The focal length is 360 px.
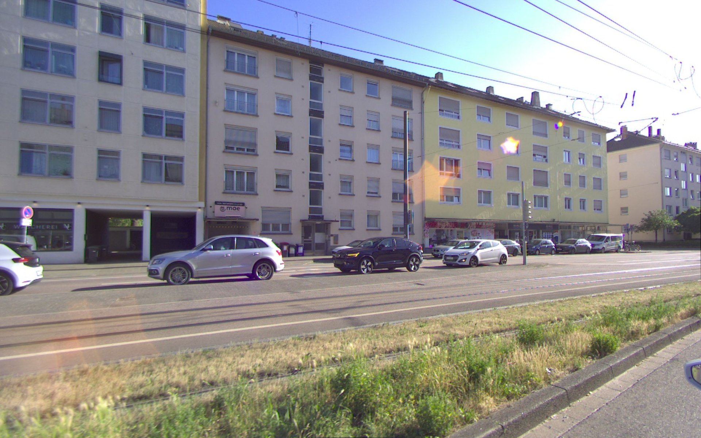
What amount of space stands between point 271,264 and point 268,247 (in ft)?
2.06

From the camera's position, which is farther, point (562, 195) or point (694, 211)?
point (694, 211)

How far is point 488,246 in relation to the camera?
19962mm

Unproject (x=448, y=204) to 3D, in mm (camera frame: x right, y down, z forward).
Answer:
(9262, -1609, 34813)

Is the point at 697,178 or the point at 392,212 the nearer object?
the point at 392,212

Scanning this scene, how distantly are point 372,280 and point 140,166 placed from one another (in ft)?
60.5

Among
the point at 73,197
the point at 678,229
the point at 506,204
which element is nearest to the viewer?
the point at 73,197

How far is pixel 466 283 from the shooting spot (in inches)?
410

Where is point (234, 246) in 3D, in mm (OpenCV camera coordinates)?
(-4180, 840, 12611)

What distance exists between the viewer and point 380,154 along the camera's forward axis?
3118 centimetres

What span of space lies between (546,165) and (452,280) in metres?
37.7

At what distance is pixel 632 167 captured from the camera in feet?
191

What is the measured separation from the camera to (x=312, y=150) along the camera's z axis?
28200 millimetres

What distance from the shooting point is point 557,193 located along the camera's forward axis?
141ft

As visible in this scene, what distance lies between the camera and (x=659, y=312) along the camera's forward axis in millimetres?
5551

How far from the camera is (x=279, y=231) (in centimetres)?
2672

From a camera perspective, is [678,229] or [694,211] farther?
[678,229]

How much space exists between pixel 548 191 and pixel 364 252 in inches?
1385

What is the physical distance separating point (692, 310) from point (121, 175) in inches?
1001

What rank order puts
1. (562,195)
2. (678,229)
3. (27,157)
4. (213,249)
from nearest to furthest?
(213,249) → (27,157) → (562,195) → (678,229)

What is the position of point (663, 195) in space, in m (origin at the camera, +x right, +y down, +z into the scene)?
(48.76, -4.02, 56.41)

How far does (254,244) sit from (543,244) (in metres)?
30.7

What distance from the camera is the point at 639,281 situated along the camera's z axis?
10.5 meters
